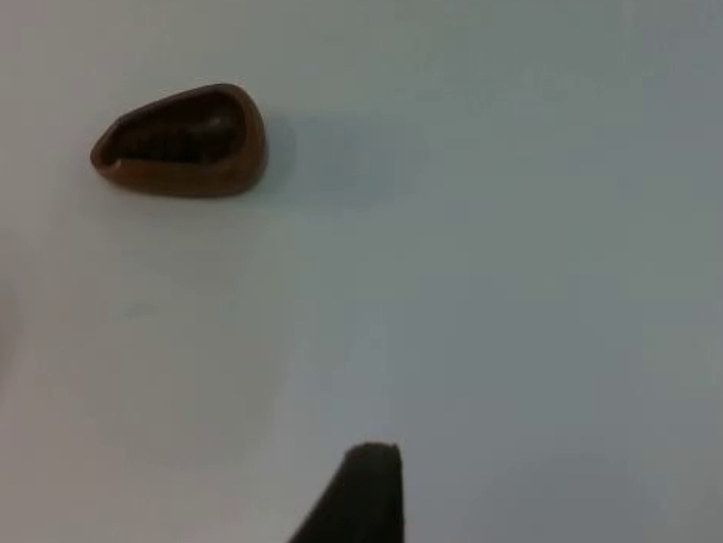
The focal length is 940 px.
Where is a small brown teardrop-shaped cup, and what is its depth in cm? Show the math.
Position in the image: (193, 143)
Edges: (98, 140), (266, 140)
Apparent span = 266 - 98 = 168 px
Physical span ≈ 9.0 cm
Depth = focal length · physical span / apparent span = 940 · 9.0 / 168 = 50.4 cm
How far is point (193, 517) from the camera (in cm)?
41.0
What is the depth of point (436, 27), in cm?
63.0
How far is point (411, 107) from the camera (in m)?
0.58
